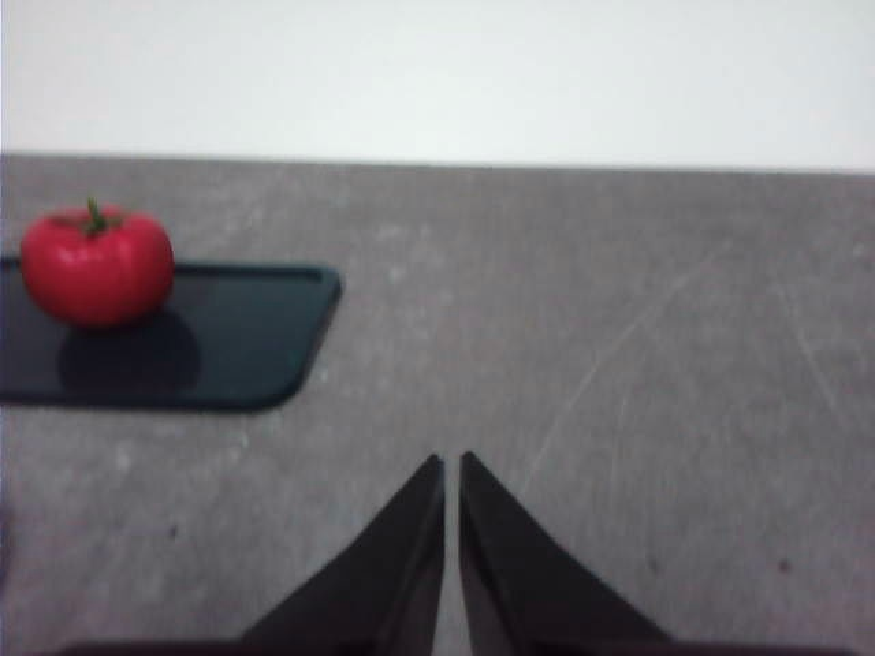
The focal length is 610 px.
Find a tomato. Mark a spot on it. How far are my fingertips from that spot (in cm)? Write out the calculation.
Where the fingertips would meet: pixel (453, 474), depth ~ 12.3 cm
Tomato: pixel (96, 263), depth ~ 34.9 cm
Ahead = object depth - fingertip depth = 34.9 - 12.3 = 22.6 cm
Right of the fingertips ~ -19.9 cm
Down from the fingertips ~ -6.5 cm
Straight-line distance = sqrt(ahead**2 + right**2 + down**2) = sqrt(22.6**2 + (-19.9)**2 + (-6.5)**2) = 30.8 cm
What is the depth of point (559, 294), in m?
0.43
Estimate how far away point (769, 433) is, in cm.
31.2
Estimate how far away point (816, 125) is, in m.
0.65
